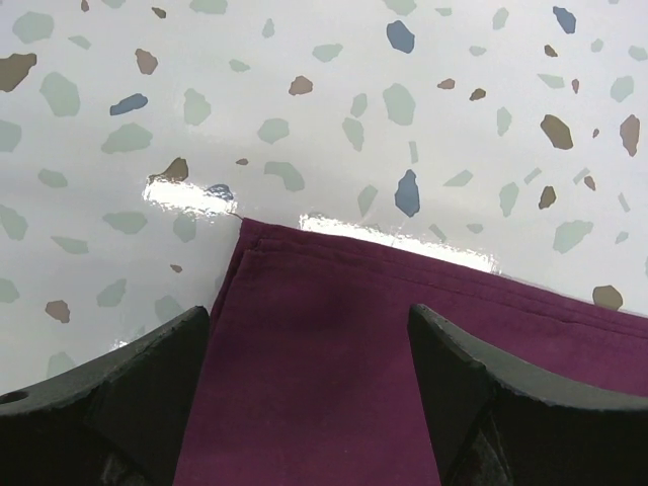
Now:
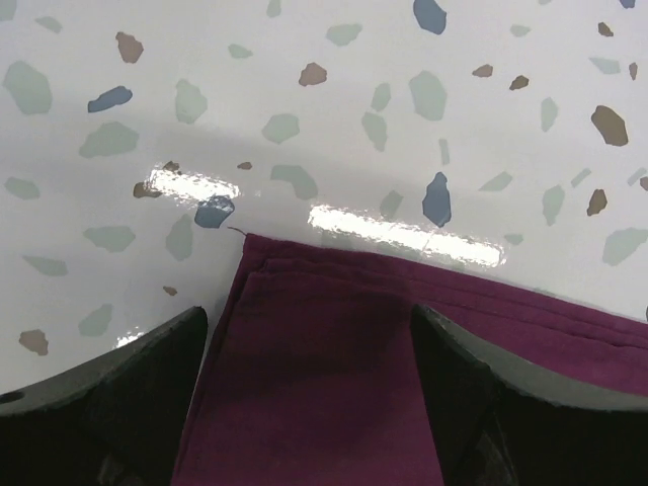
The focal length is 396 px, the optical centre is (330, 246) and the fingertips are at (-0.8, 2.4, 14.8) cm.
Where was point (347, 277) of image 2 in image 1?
[329, 257]
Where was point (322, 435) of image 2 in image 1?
[307, 397]
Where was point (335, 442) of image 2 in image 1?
[319, 404]
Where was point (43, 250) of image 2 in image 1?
[68, 232]
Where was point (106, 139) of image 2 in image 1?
[125, 137]
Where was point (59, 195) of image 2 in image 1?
[83, 185]
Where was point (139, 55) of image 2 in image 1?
[154, 68]
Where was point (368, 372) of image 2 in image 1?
[347, 341]
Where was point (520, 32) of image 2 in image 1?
[478, 52]
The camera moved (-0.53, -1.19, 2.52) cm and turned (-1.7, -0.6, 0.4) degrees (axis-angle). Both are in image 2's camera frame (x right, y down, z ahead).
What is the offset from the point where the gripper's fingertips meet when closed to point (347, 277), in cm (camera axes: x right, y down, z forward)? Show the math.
In image 1: (329, 257)
Lens distortion: small
With the camera's turn undone = (329, 257) rotated by (1.7, 0.6, -0.4) degrees = (333, 245)
Shift in y = 245 − 277 = -32 px
Pixels from centre = 245 − 246 = -1 px
Depth = (focal length × move down − pixels from centre × move ahead) / shift = (396 × (-1.19) − (-1) × 2.52) / (-32) = (-471.24 − (-2.52)) / (-32) = -468.72 / (-32) = 14.6 cm
Right of the camera = (x − centre x) × depth / focal length = (347 − 330) × 14.6 / 396 = 0.6 cm
Down from the camera = (y − centre y) × depth / focal length = (277 − 246) × 14.6 / 396 = 1.1 cm
From the fingertips = (right, down, depth) − fingertips = (0.6, 1.1, 14.6) − (-0.8, 2.4, 14.8) = (1.4, -1.3, -0.2) cm
Would closing now pinch that exact spot? maybe
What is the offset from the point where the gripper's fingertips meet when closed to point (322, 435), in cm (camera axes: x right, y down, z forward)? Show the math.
In image 1: (307, 397)
Lens distortion: small
With the camera's turn undone = (307, 397) rotated by (1.7, 0.6, -0.4) degrees = (312, 384)
Shift in y = 384 − 435 = -51 px
Pixels from centre = 384 − 246 = 138 px
Depth = (focal length × move down − pixels from centre × move ahead) / shift = (396 × (-1.19) − 138 × 2.52) / (-51) = (-471.24 − 347.76) / (-51) = -819 / (-51) = 16.1 cm
Right of the camera = (x − centre x) × depth / focal length = (322 − 330) × 16.1 / 396 = -0.3 cm
Down from the camera = (y − centre y) × depth / focal length = (435 − 246) × 16.1 / 396 = 7.7 cm
From the fingertips = (right, down, depth) − fingertips = (-0.3, 7.7, 16.1) − (-0.8, 2.4, 14.8) = (0.5, 5.3, 1.3) cm
Would closing now pinch that exact spot? no
